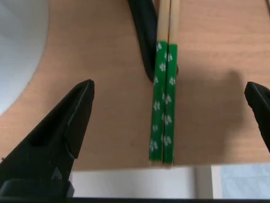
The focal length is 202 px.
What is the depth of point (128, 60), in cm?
14.4
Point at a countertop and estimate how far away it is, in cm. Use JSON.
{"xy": [225, 129], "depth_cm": 14.2}
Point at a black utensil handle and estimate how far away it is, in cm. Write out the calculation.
Position in the image: (139, 36)
Edge pixels: (136, 31), (156, 25)
Span in pixels = √((156 - 136)² + (31 - 25)²) = 21 px
Real span ≈ 1.5 cm
Depth = focal length × real span / span in pixels = 202 × 1.5 / 21 = 14.4 cm
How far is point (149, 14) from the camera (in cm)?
14.3
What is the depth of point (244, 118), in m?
0.143
